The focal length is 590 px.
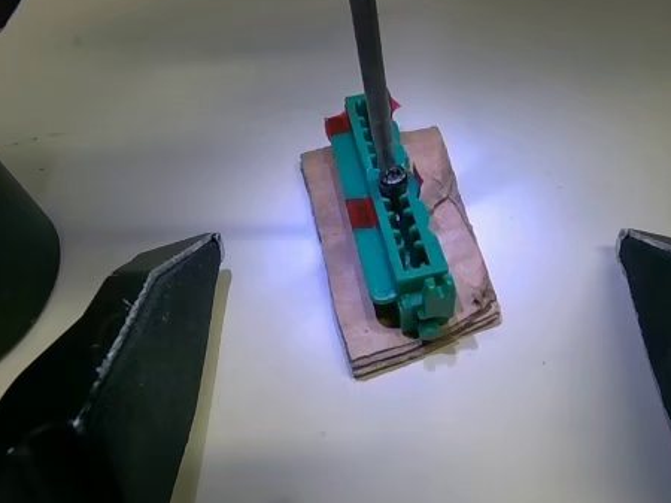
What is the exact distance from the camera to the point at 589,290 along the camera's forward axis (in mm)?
104

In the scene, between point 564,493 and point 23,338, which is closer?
point 564,493

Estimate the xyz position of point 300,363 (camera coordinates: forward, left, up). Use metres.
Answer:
(0.104, 0.006, -0.019)

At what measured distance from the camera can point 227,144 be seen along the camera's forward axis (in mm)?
135

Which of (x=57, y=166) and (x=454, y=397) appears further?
(x=57, y=166)

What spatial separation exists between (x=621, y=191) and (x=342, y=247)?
0.058 meters

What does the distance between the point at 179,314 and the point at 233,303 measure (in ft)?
0.091

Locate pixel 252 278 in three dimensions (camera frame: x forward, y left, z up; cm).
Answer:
(11.5, 1.6, -0.5)

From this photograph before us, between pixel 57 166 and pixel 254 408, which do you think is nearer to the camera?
pixel 254 408

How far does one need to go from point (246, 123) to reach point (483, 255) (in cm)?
6.5

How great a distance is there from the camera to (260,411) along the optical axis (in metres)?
0.100

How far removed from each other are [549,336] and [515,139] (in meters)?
0.046

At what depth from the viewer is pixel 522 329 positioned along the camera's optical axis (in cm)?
10.2

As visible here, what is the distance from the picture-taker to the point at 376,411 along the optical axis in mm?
98

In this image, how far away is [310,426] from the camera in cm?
9.8

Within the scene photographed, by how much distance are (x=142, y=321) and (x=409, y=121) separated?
8.1 centimetres

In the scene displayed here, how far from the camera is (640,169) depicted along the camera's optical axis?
11.6 cm

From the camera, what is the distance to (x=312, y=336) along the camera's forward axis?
0.350 ft

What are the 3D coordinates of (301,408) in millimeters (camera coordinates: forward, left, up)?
(100, 6, -26)

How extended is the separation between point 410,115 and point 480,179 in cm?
2.4

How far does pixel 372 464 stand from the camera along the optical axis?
0.093 m
